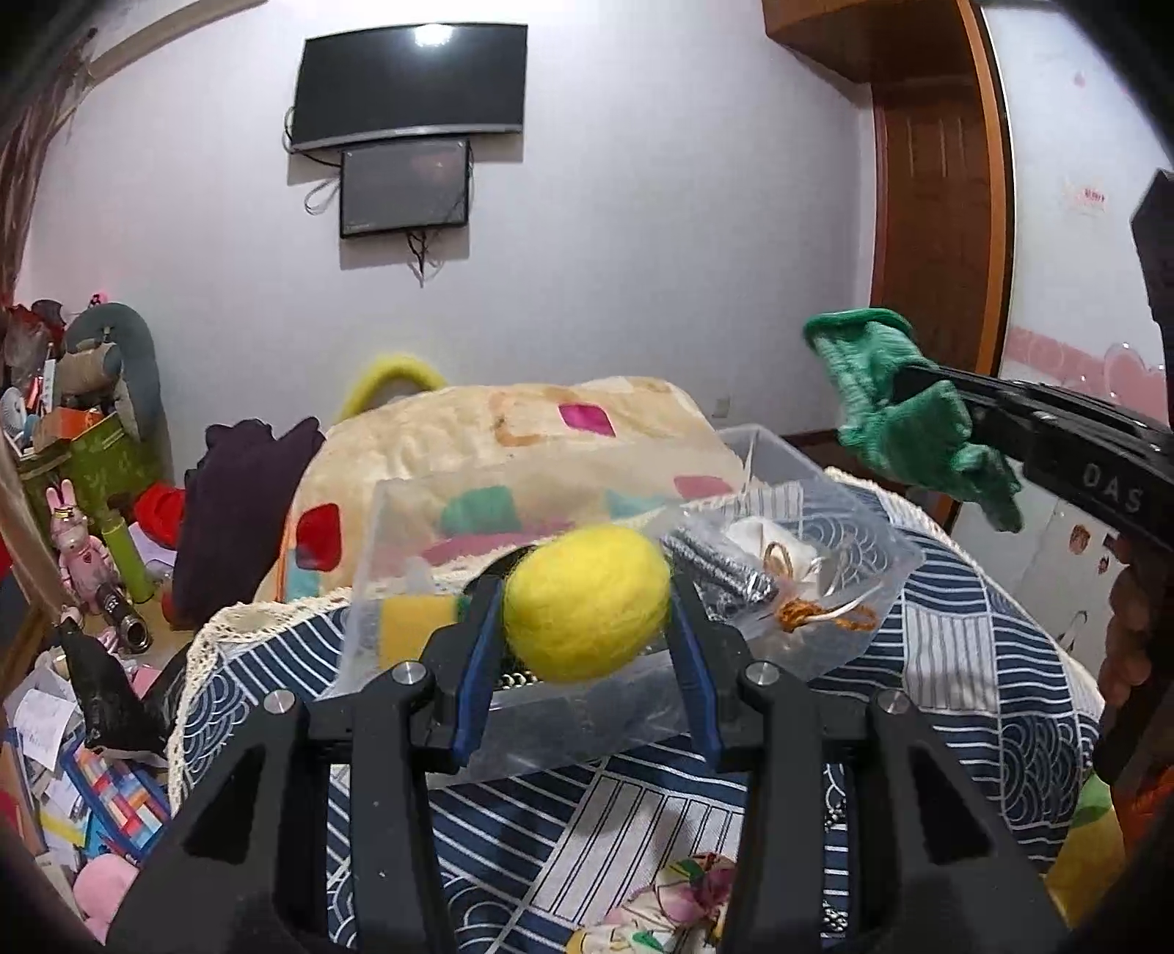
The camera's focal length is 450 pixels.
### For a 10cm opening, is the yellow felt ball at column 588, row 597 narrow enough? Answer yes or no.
yes

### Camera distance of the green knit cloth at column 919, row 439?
11.7cm

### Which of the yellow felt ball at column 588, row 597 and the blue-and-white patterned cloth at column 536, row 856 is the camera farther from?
the blue-and-white patterned cloth

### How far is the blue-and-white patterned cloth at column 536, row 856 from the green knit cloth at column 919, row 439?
21.0cm

